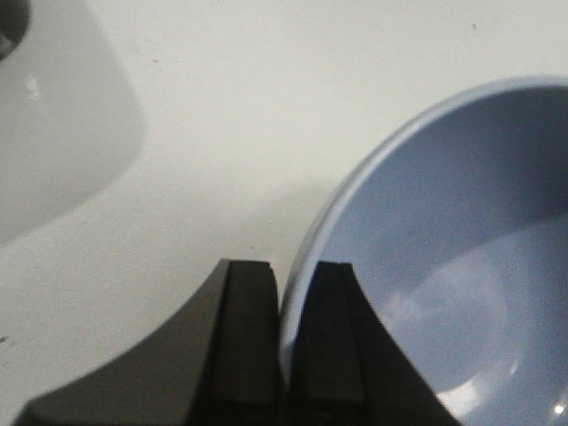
Input: State how much farther from the camera the point at x=422, y=55 is than the point at x=317, y=284. In m, please. Answer in JSON.
Output: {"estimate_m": 0.250}
Input: Which is at less depth: the point at x=296, y=247 or the point at x=99, y=399? Answer in JSON.
Output: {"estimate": "point at x=99, y=399"}
Input: What's the z-distance of the point at x=368, y=417 from the camera, in m? Answer in JSON.
Output: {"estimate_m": 0.070}
Input: does the camera sit more than 0.5 m from the point at x=138, y=301
Answer in JSON.
Output: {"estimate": false}
Input: Is the point at x=217, y=220 less than 0.2 m away from where the picture was taken? Answer in JSON.
Output: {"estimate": false}
Input: What is the distance between the point at x=296, y=247 and the point at x=422, y=55, measured point to point, in m? Answer in JSON.
Output: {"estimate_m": 0.179}
Input: Any idea how far the point at x=368, y=417 is from the point at x=217, y=220, in m? Answer in JSON.
Output: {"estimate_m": 0.237}
